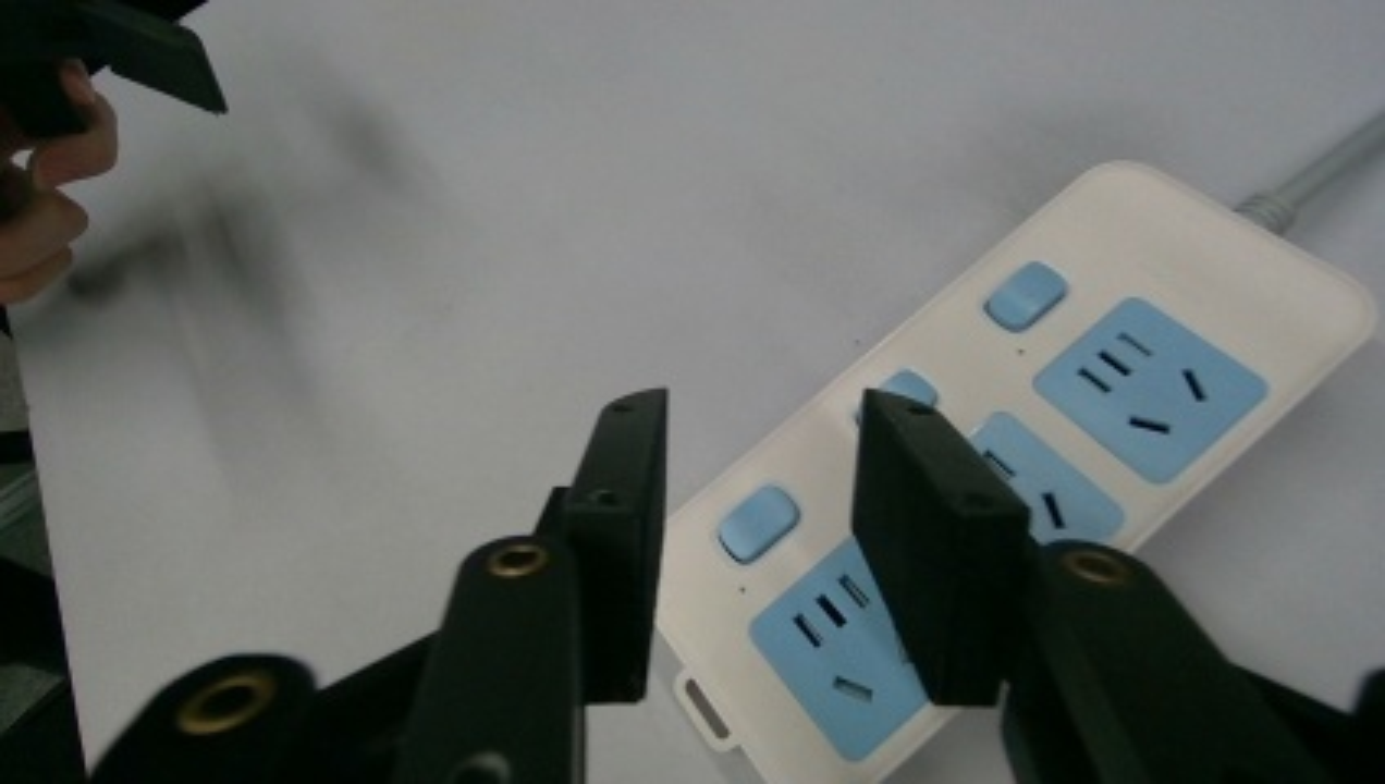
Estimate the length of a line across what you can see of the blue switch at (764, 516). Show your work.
Actual span ≈ 1.9 cm
Edges: (727, 548), (789, 495)
Span in pixels = √((789 − 727)² + (548 − 495)²) = 82 px
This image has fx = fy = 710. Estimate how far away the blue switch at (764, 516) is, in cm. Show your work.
Depth = focal length × actual span ÷ span in pixels = 710 × 1.9 ÷ 82 = 16.5 cm
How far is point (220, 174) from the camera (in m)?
0.33
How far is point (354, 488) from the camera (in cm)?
23.5
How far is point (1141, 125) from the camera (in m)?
0.22
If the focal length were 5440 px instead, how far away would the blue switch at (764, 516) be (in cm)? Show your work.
Depth = focal length × actual span ÷ span in pixels = 5440 × 1.9 ÷ 82 = 126.0 cm
